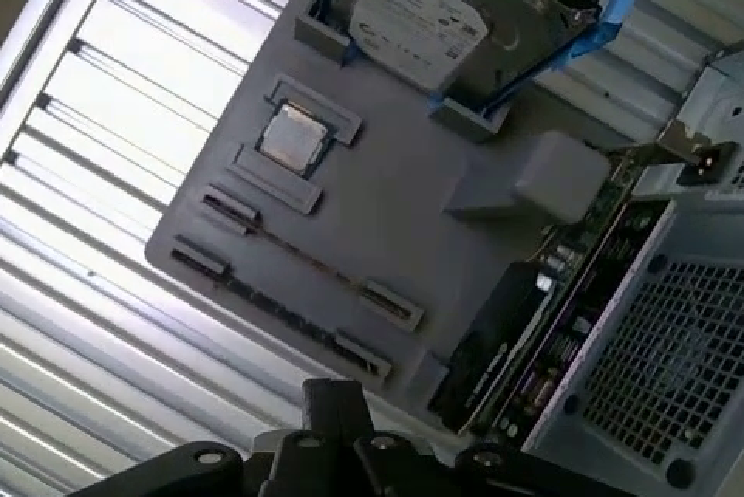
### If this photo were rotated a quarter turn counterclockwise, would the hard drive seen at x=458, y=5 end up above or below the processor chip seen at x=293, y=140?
Above.

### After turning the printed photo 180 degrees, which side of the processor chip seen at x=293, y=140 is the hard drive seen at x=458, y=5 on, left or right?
Left.

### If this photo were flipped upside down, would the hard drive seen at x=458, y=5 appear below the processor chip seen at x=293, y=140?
Yes.

